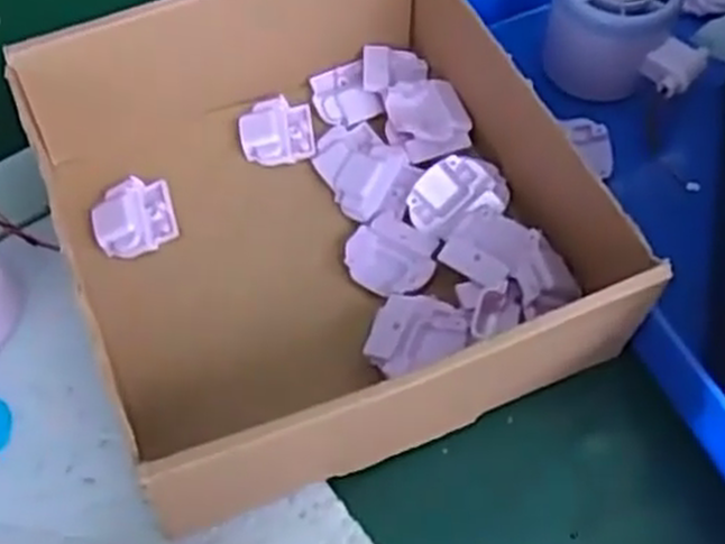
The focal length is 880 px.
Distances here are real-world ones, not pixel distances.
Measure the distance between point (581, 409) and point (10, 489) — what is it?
0.225 meters

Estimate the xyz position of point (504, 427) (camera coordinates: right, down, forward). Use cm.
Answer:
(5.6, 6.2, 35.4)

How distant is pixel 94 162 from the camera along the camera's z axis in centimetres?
39.0

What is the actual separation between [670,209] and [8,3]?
3.715ft

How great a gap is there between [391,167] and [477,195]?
42 mm

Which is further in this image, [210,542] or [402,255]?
[402,255]

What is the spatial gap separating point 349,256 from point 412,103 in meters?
0.085

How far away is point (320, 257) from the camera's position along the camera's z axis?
0.389 meters

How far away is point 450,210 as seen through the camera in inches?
15.34

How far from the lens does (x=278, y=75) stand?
0.428m

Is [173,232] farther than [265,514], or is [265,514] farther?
[173,232]

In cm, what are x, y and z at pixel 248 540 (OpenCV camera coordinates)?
(-4.2, 9.8, 32.5)

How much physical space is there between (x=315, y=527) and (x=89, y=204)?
0.568ft

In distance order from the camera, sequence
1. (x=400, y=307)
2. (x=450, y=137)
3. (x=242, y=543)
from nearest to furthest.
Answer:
(x=242, y=543) < (x=400, y=307) < (x=450, y=137)

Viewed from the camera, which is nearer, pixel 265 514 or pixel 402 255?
pixel 265 514

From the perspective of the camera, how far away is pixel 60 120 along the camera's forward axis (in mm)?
376

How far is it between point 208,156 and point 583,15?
0.597ft

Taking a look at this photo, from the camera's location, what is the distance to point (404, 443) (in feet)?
1.129

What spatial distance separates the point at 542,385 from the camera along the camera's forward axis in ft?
1.154

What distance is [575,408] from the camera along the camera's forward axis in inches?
14.13

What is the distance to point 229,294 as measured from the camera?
0.379 m

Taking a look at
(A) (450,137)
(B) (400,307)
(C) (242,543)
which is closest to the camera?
(C) (242,543)

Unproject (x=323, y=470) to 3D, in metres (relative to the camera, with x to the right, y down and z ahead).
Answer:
(-0.015, 0.075, 0.336)
